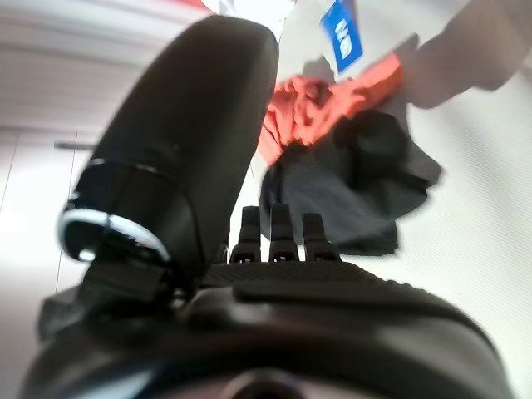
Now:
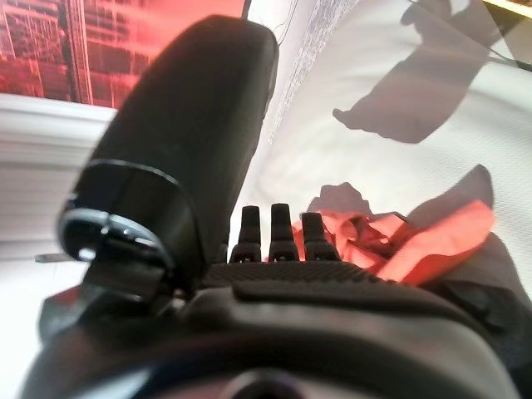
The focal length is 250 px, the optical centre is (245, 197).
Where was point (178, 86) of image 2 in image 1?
on the gripper
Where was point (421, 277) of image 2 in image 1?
[346, 115]
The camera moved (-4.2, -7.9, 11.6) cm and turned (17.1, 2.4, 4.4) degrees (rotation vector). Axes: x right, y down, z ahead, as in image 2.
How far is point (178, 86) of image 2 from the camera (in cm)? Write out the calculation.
In image 1: it moves with the camera, so can't triangulate
Depth by eye ≈ 6.5 cm
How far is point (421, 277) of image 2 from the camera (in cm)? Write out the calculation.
In image 1: (346, 115)
Lens distortion: small
With the camera's turn undone = (346, 115) rotated by (-17.1, -2.4, -4.4) degrees = (326, 186)
Disparity in x = 326 - 421 = -95 px
Pixels from centre = 326 - 245 = 81 px
Depth = (focal length × move right - pixels from centre × move ahead) / disparity = (250 × (-4.2) - 81 × 11.6) / (-95) = (-1050 - 939.6) / (-95) = -1989.6 / (-95) = 20.9 cm
